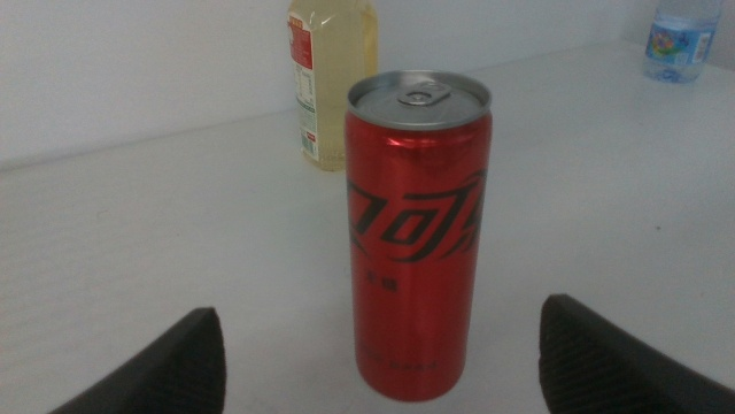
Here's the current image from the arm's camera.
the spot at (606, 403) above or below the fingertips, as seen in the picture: below
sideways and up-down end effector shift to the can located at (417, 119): right by 1.3 centimetres / up by 3.7 centimetres
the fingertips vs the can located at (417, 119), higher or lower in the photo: lower
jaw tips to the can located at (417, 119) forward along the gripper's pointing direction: 7.3 centimetres
